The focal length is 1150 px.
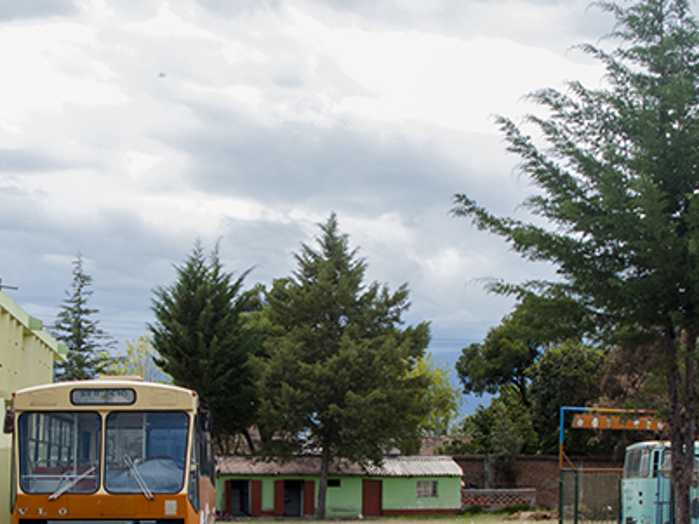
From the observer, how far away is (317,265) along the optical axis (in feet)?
172

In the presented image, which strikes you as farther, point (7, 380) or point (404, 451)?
point (404, 451)

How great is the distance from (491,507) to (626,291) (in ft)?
107

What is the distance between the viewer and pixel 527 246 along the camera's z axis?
1999 cm

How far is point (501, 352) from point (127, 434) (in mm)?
55568

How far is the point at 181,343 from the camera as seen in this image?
52.2 metres

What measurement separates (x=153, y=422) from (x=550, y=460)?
1475 inches

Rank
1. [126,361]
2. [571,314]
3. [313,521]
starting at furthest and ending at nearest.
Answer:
1. [126,361]
2. [313,521]
3. [571,314]

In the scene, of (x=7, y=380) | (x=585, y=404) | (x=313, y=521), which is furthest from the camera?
(x=585, y=404)

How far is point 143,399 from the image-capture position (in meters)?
15.8

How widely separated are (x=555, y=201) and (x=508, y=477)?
33295 mm

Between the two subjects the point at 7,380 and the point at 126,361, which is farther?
the point at 126,361

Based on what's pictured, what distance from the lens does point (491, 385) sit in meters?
71.0

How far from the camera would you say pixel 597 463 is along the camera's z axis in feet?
165

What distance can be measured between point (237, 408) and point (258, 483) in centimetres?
473

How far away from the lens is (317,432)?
159 ft

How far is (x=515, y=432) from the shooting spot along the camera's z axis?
52340 millimetres

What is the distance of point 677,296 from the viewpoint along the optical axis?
1947 centimetres

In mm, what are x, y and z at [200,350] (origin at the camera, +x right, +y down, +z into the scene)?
(-6778, 4052, 51950)

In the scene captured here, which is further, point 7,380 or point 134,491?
point 7,380

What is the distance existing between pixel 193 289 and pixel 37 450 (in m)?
37.5

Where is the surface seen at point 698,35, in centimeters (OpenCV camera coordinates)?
(582, -375, 1967)

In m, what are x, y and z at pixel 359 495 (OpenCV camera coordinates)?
(0.43, 10.29, 49.91)
